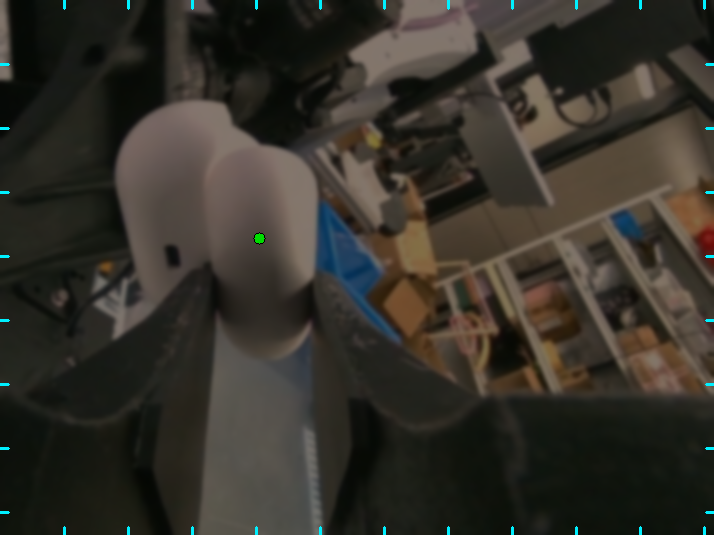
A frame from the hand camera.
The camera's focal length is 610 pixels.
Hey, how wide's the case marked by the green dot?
~0.9 in
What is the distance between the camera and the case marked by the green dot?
~4.9 in
